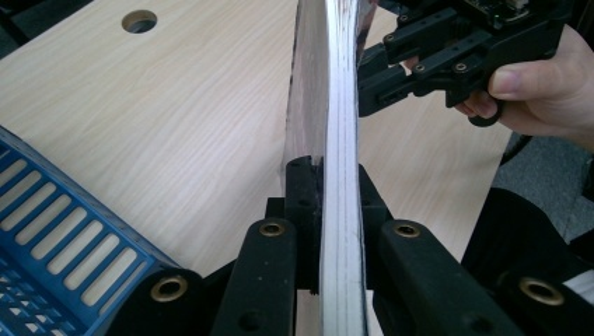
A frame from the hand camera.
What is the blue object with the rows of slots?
It is a plastic basket.
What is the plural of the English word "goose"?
The plural of "goose" is "geese".
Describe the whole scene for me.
A black gripper holds what looks like a book or magazine upright above a pale wood-grain desk, with its page edges facing the camera. A blue slatted plastic basket is at the lower left. At the upper right, a person's hand holds another black gripper device.
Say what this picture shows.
It shows a close-up view of a black gripper holding a book-like stack of pages over a light wooden desk, with a hand and a second gripper nearby.
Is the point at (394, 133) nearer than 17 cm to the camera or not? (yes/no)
No.
